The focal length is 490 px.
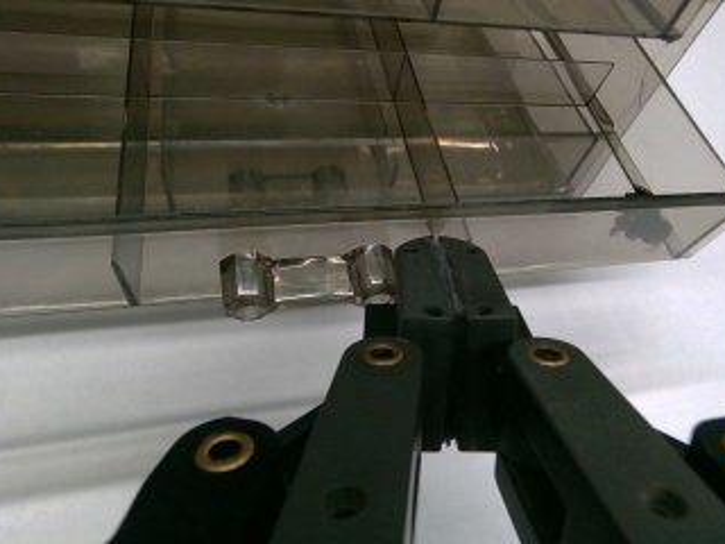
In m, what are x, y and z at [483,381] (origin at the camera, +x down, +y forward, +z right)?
(0.018, 0.079, 0.020)

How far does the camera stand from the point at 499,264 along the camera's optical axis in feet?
0.407

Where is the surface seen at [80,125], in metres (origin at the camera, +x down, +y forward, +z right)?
(-0.045, 0.158, -0.086)

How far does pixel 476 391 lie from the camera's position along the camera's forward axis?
0.079 meters

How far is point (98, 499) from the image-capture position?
118 millimetres

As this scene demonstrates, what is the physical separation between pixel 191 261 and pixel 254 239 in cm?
1.2

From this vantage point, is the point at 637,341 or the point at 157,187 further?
the point at 637,341

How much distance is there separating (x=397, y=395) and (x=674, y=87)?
0.921 ft

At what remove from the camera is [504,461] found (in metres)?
0.077

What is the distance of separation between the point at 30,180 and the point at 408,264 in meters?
0.114

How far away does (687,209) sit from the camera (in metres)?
0.100

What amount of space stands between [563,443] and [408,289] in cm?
3.8

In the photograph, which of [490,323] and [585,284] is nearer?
[490,323]

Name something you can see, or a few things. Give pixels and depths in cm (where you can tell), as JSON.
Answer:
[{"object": "drawer", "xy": [374, 232], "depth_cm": 9.3}, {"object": "clear handle", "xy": [306, 279]}]

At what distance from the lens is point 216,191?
0.458 ft

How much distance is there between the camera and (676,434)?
14.5 centimetres

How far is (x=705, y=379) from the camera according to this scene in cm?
15.8
